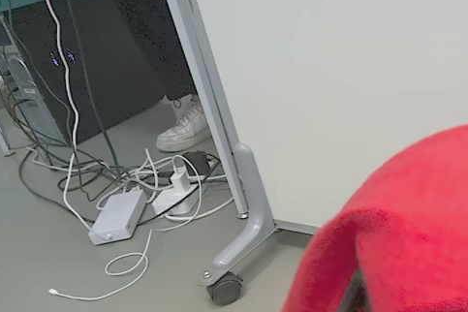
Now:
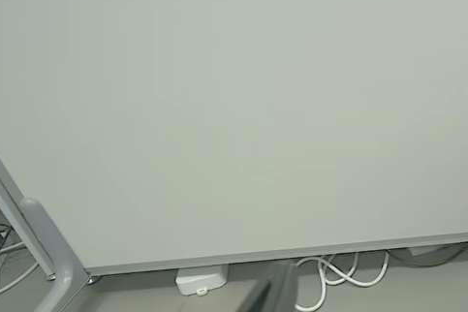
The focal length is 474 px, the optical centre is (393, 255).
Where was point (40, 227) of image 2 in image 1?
[246, 172]
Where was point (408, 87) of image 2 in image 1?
out of view
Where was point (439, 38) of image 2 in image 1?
out of view
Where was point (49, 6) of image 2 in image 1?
out of view
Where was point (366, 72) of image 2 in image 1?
out of view
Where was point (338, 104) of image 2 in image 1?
out of view
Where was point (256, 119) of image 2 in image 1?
out of view
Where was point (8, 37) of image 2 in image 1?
out of view
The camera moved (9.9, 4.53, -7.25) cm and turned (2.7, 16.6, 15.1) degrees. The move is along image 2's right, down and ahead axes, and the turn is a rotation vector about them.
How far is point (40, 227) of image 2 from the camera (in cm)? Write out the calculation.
In image 1: (246, 172)
Lens distortion: too large to triangulate
Depth ~ 85.7 cm
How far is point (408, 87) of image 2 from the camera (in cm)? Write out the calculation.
In image 1: out of view, so can't triangulate
Depth ~ 68.5 cm
